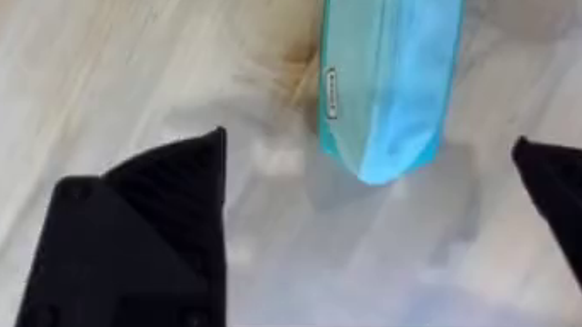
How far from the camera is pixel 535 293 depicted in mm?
449

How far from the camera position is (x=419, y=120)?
38.6cm

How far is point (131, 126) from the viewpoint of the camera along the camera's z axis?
0.452 meters

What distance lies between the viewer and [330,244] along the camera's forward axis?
0.450 m

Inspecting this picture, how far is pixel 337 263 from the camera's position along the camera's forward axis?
17.73 inches

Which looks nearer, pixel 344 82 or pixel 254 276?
pixel 344 82

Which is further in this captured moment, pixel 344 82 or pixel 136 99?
pixel 136 99

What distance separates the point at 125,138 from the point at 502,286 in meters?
0.287

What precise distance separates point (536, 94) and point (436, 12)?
0.120m

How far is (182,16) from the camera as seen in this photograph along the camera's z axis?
45.2cm

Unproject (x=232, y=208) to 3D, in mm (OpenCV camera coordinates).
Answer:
(-43, 32, 451)

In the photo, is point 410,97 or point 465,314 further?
point 465,314

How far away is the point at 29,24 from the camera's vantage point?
1.488ft

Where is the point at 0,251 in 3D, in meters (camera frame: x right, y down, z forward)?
(-0.219, 0.066, 0.454)

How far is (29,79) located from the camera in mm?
454

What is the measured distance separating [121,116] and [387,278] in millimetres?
224

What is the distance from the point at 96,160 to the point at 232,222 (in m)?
0.112

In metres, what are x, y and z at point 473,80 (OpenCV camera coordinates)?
(0.128, -0.059, 0.449)

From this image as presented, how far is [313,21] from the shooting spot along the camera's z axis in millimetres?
450

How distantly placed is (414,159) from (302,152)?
8.6 cm

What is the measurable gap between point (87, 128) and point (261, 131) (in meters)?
0.131
